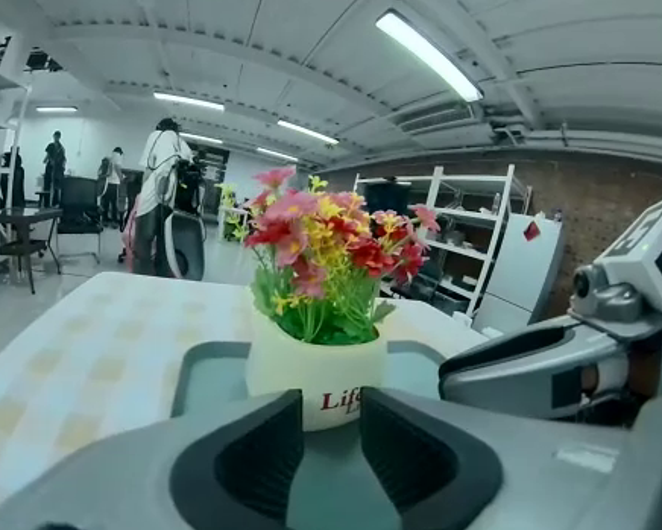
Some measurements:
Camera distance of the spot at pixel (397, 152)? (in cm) 404.9 centimeters
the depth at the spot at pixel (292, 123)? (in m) 3.690 meters
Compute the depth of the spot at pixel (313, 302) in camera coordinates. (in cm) 15.6 centimeters
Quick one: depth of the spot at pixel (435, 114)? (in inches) 100.2 inches
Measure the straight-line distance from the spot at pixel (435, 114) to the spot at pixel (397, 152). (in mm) 1517 millimeters
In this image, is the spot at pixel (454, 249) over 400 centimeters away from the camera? nope
